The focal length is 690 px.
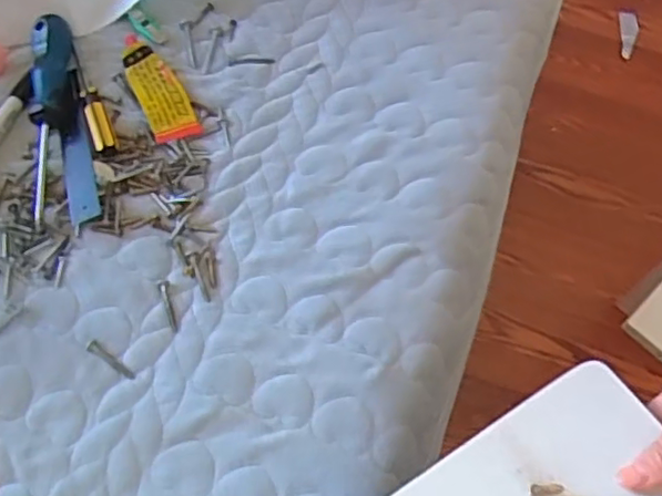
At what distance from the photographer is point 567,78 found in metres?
1.251

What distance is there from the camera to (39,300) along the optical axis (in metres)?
0.492

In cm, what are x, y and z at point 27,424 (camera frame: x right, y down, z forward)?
(-20.1, 11.7, 44.8)

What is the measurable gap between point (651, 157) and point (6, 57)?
980 millimetres

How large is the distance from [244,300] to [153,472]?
0.133 meters

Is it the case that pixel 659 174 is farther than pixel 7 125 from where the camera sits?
Yes

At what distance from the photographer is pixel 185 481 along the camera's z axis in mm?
437

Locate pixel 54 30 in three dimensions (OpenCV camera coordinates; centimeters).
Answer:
(-23.7, -18.7, 58.1)

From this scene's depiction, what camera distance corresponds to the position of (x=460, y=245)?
53.7cm

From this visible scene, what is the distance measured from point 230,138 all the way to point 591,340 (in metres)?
0.633

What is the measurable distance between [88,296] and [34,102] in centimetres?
17.8

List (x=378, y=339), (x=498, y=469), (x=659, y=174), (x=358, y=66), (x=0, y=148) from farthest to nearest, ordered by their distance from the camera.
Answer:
1. (x=659, y=174)
2. (x=358, y=66)
3. (x=0, y=148)
4. (x=378, y=339)
5. (x=498, y=469)

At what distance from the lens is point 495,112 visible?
591 mm

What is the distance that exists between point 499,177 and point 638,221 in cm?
59.3

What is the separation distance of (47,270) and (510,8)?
0.473 metres

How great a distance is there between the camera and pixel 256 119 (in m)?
0.569

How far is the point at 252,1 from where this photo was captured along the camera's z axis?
24.71 inches

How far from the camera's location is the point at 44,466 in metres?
0.438

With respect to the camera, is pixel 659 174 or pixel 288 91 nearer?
pixel 288 91

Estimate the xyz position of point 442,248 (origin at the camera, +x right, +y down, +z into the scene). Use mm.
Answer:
(84, 0, 527)

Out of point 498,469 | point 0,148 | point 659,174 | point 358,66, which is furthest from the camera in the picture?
point 659,174

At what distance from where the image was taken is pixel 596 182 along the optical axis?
112.7cm

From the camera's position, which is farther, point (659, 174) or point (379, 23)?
point (659, 174)
